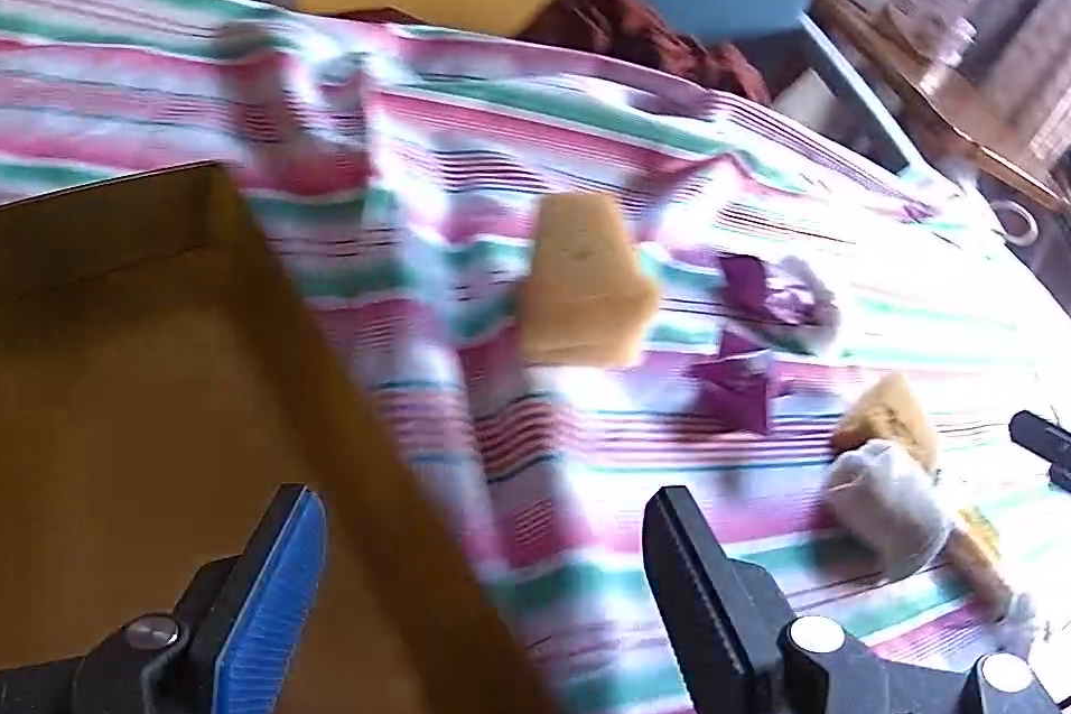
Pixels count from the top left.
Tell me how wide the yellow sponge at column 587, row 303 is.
The yellow sponge at column 587, row 303: about 53mm.

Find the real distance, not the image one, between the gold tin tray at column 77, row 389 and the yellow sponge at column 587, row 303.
Best guess: 209mm.

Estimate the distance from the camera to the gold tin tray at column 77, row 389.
Maybe 239mm.

